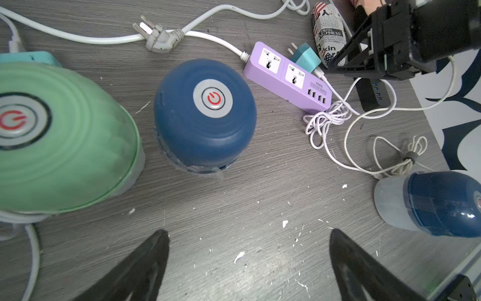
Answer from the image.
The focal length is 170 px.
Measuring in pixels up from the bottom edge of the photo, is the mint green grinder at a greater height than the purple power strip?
no
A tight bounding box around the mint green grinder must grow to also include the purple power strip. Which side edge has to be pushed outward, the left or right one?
right
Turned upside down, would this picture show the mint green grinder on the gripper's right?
yes
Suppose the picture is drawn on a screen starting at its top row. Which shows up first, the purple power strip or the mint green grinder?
the purple power strip
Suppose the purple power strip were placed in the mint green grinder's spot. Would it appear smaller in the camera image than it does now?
no
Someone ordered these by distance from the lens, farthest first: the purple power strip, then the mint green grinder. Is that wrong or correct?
correct
